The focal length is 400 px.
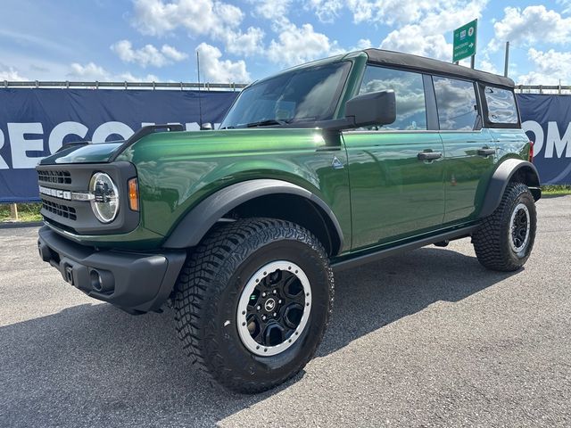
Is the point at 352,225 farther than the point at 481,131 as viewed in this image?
No

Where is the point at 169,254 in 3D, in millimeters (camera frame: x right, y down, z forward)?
(-573, 200, 1949)

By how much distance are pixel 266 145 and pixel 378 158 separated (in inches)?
35.2

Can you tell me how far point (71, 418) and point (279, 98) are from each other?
94.9 inches

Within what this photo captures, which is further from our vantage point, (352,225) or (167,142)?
(352,225)

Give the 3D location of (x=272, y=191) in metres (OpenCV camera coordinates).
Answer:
(-0.07, -0.12, 2.16)

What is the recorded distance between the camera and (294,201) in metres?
2.48

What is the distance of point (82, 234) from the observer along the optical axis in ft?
6.86

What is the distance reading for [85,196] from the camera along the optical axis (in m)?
2.02

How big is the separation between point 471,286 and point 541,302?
0.58 m

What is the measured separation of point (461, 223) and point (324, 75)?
1.94 m

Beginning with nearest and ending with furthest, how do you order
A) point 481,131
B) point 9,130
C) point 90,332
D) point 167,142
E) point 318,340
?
point 167,142, point 318,340, point 90,332, point 481,131, point 9,130

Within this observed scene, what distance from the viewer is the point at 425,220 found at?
320cm

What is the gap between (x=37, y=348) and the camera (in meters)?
2.73

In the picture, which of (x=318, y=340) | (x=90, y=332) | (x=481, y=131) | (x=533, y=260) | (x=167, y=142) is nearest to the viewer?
(x=167, y=142)

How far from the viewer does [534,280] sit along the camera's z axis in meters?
3.83

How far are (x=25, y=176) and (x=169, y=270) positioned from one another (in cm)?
774

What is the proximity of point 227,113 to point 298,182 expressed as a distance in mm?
1657

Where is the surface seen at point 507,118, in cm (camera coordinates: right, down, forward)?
(242, -105, 432)

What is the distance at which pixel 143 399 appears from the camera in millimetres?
2100

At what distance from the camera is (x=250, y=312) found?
7.00 ft

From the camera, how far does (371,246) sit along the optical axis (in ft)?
9.53

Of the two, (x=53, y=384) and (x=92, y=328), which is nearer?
(x=53, y=384)
